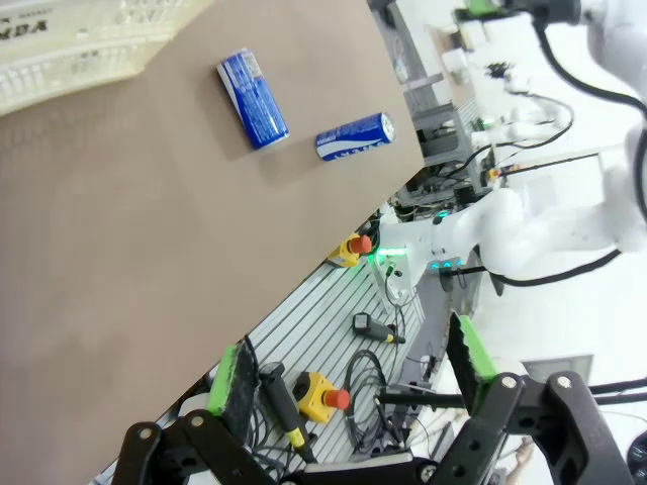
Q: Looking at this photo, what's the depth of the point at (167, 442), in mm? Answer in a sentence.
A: The point at (167, 442) lies at roughly 91 millimetres from the camera.
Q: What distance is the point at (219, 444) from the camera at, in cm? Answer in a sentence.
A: Relative to the camera, the point at (219, 444) sits at a depth of 8.8 centimetres.
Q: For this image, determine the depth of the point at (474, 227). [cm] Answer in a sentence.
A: The range from the camera to the point at (474, 227) is 83.6 centimetres.
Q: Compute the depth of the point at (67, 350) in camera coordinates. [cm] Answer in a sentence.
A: The point at (67, 350) appears at a camera distance of 26.5 centimetres.
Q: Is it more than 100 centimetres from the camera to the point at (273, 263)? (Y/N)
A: N
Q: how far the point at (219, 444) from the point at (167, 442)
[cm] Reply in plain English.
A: Straight-line distance, the point at (219, 444) to the point at (167, 442): 1.9 centimetres.
